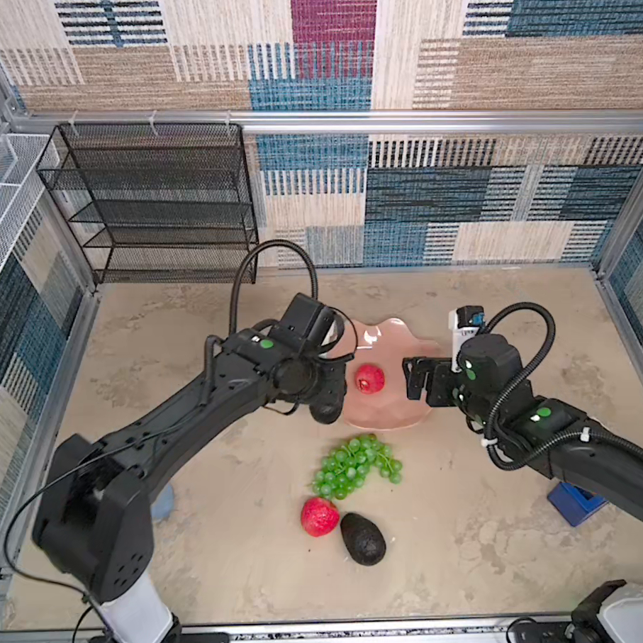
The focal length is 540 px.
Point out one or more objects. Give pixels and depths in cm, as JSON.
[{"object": "green fake grape bunch", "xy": [347, 466], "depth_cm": 89.0}, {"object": "black wire shelf rack", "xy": [142, 209], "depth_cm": 114.1}]
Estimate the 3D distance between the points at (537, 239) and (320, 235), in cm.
49.6
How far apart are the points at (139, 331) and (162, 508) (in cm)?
41.3
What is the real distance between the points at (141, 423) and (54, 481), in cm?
8.5
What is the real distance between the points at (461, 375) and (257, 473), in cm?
40.5
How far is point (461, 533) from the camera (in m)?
0.86
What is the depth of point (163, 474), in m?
0.49
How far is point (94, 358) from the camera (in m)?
1.10
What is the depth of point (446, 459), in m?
0.94
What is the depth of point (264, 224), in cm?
117.7
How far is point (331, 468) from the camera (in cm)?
90.0
